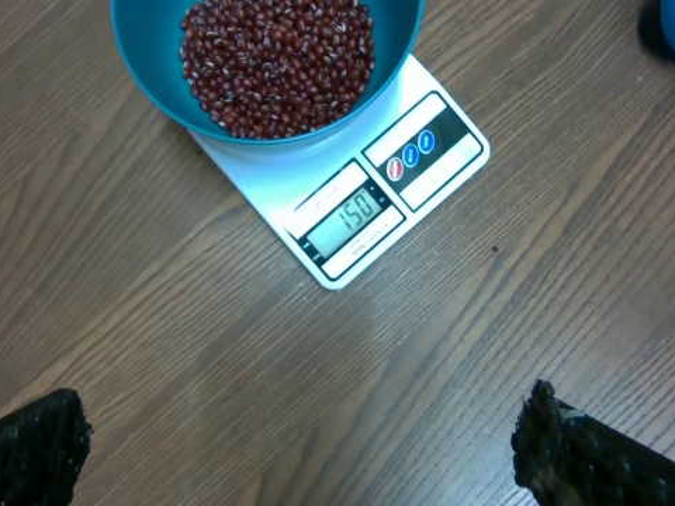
Operator: Estimate, in the real 3D scene, the distance from point [497, 156] to point [145, 218]. Answer in a sentence.
Robot: Going straight from point [497, 156] to point [145, 218] covers 10.3 inches.
Operator: Let me know the depth of point [663, 429]. Answer in a sentence.
Robot: The depth of point [663, 429] is 12.7 inches.
Operator: Can you tell how far point [145, 218] is from the camera? Answer in a sentence.
Robot: The camera's distance to point [145, 218] comes out to 13.1 inches.
Operator: Give the 3D distance separating point [663, 429] and point [567, 69]. Answer in a sentence.
Robot: A string stretched from point [663, 429] to point [567, 69] would measure 10.3 inches.
